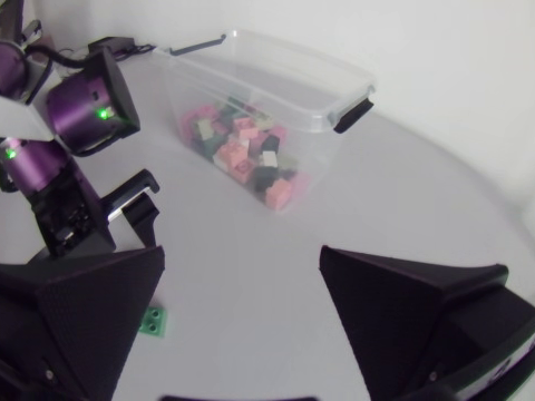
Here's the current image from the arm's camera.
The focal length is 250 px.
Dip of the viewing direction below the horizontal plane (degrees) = 50
